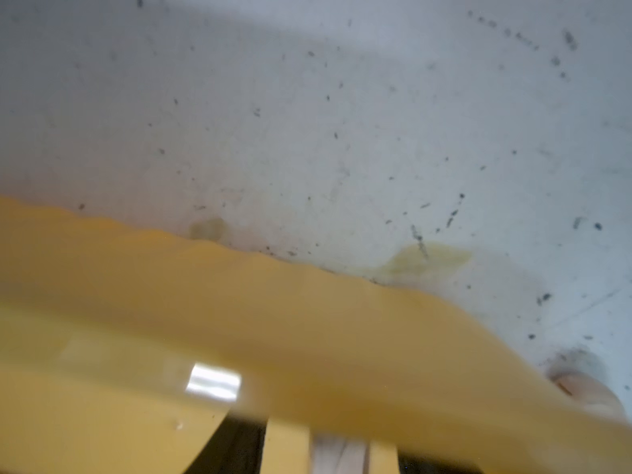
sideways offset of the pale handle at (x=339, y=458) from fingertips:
0.4 centimetres to the right
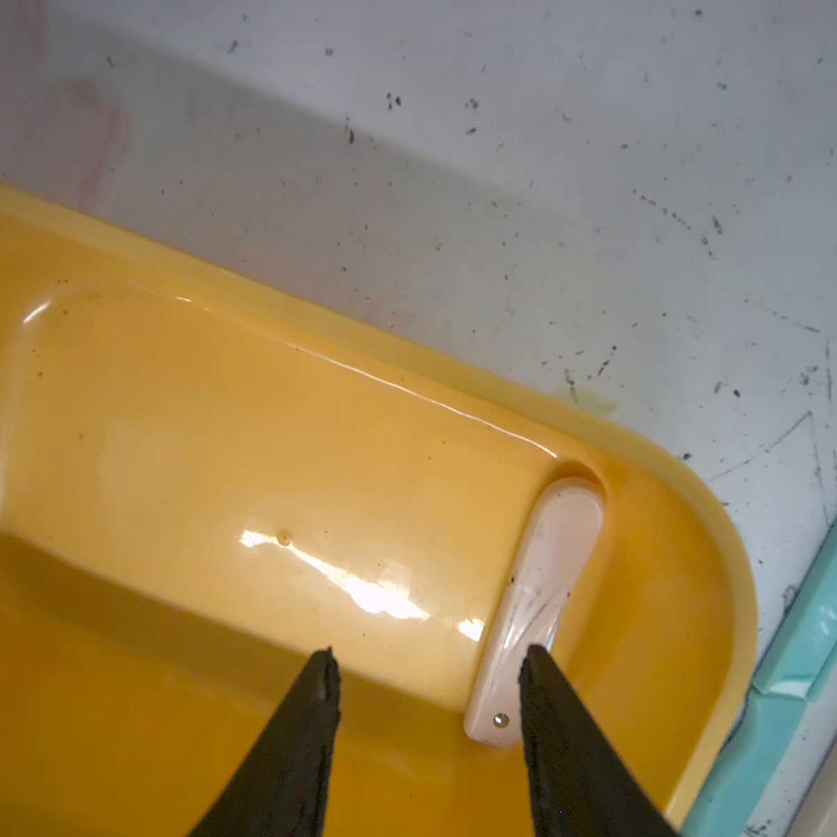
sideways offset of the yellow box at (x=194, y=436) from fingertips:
8.3 centimetres to the left
